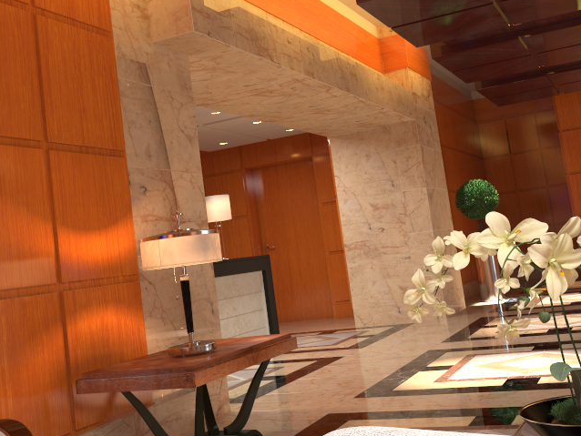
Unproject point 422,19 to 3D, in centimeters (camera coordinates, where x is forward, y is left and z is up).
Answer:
(814, -133, 201)

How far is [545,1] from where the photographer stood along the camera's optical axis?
8104mm

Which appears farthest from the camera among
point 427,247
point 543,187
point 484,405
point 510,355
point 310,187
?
point 543,187

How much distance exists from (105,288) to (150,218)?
0.78 m

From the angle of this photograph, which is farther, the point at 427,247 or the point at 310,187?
the point at 310,187

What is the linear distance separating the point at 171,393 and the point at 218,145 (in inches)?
292

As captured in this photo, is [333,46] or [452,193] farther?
[452,193]

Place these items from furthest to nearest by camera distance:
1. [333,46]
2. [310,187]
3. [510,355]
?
[310,187] → [333,46] → [510,355]

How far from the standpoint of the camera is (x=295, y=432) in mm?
5073

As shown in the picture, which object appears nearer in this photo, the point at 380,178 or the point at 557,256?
the point at 557,256

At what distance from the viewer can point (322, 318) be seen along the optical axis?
1363 cm

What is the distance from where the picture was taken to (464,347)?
8.02m

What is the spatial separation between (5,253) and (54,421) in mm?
932

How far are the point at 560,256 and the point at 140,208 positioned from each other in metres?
3.98

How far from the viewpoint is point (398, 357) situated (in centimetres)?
789

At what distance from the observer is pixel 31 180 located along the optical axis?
4.33 metres

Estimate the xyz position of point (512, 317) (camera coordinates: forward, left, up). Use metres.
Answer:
(10.24, -2.74, -1.22)

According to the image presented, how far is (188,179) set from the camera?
5984mm

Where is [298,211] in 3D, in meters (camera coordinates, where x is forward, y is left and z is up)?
(13.79, -0.13, 0.11)

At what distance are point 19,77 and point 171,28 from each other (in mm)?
1605

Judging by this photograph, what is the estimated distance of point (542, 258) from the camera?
1.67 metres

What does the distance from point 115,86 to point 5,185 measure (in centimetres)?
129

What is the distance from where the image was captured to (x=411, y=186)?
37.1ft
